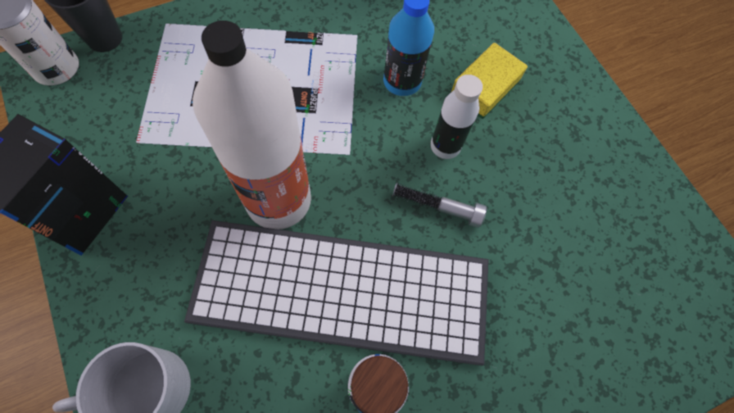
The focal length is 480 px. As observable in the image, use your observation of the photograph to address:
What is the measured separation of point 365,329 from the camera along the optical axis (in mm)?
565

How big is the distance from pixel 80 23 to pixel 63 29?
3.649ft

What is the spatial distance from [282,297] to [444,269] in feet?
0.67

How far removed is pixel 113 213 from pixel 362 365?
0.39 metres

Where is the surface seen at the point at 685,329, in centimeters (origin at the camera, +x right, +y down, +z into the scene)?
(39.9, 15.3, 59.8)

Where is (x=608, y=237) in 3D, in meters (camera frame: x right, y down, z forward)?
(0.323, 0.041, 0.639)

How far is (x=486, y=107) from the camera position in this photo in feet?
2.21

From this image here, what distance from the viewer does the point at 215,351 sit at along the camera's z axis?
0.57 m

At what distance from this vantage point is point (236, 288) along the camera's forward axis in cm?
58.0

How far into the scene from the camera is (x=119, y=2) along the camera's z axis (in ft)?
5.21

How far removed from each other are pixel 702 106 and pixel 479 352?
56.40 inches

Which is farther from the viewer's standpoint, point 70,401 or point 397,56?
point 397,56

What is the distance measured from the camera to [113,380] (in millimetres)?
540

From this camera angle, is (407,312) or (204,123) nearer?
(204,123)

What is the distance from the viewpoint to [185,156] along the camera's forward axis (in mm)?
658

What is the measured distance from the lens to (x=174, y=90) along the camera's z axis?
69.6 centimetres

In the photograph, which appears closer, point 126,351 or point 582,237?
point 126,351
